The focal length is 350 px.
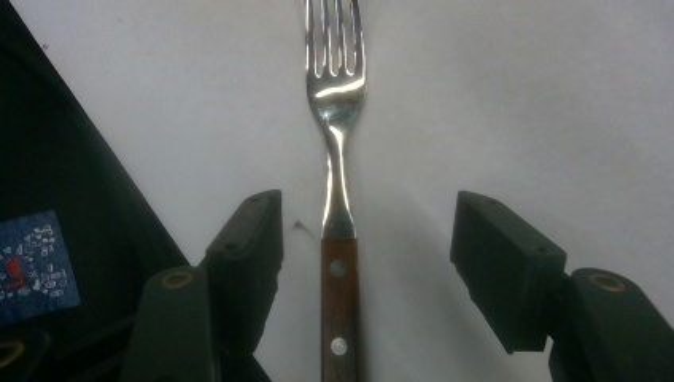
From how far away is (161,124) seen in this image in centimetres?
15.0

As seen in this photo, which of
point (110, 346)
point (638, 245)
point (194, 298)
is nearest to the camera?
point (194, 298)

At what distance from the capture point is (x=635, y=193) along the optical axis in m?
0.122

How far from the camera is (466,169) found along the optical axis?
0.130m

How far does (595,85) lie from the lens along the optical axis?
0.416ft

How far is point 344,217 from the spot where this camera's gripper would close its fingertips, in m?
0.022

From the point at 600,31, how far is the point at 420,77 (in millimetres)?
68

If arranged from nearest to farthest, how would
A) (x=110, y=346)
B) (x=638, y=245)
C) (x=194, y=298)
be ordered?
(x=194, y=298)
(x=638, y=245)
(x=110, y=346)

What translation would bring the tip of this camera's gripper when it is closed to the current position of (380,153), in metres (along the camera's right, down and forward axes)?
(0.008, -0.021, 0.023)

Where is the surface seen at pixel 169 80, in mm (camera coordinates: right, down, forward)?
(-74, -49, 151)

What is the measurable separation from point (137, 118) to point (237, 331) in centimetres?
12.1

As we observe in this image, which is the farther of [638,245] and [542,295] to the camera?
[638,245]

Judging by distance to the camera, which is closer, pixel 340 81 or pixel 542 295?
pixel 542 295

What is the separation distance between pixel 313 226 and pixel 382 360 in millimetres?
56

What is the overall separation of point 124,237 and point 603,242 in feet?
0.618

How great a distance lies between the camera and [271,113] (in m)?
0.143

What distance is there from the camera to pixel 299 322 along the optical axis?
5.25 inches

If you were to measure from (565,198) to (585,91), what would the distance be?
4.1 cm

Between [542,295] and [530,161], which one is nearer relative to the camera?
[542,295]

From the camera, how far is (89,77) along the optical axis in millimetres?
157

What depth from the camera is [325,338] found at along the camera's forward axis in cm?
12.4

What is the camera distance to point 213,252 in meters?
0.071

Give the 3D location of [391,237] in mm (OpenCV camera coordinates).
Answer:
(21, 18, 132)

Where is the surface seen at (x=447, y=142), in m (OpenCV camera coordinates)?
(0.042, -0.019, 0.132)

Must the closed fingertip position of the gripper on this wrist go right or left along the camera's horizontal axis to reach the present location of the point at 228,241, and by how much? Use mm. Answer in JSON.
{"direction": "left", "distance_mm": 32}

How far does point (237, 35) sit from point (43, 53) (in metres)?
0.096

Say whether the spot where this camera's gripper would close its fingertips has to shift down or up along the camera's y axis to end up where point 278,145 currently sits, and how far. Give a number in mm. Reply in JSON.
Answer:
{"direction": "up", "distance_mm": 25}
